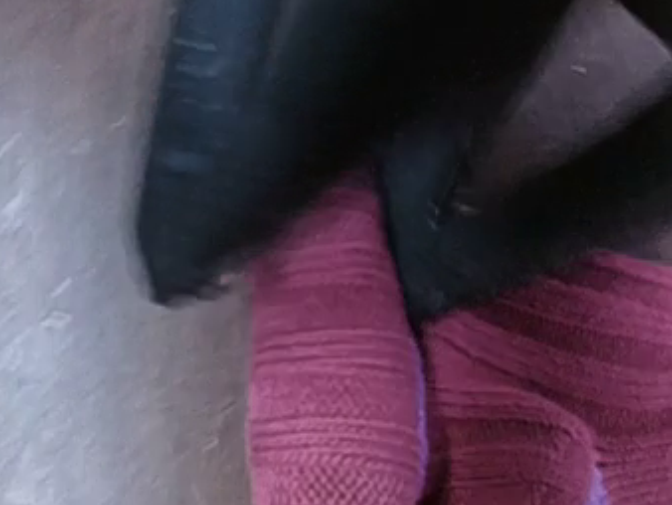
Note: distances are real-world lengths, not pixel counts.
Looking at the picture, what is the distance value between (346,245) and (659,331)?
0.065 m

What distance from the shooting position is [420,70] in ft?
0.140

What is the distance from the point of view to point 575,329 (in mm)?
116

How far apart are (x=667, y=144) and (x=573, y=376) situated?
55 mm

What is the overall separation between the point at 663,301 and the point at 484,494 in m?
0.053

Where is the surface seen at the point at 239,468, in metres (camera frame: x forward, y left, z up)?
(0.106, 0.016, -0.035)

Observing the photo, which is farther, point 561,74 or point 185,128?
point 561,74

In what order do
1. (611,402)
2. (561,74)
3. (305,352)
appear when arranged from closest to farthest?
(305,352) < (611,402) < (561,74)

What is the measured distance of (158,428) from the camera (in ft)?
0.346

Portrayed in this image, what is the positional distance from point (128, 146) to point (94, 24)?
2.9 centimetres

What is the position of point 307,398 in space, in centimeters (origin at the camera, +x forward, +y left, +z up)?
(8.7, 0.4, -1.9)

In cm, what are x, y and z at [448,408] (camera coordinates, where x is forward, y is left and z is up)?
(10.6, -1.8, -2.5)

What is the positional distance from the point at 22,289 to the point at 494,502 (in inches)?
3.37

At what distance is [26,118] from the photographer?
117mm

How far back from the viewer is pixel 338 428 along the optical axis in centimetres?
8.6

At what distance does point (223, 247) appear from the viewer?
65 millimetres

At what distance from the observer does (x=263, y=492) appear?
85mm

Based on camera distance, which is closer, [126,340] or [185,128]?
[185,128]

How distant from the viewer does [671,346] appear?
0.118 meters

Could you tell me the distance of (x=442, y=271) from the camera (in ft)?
0.316

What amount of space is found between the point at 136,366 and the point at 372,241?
0.044 m

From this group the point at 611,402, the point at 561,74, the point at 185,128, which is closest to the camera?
the point at 185,128

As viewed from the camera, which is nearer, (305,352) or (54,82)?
(305,352)
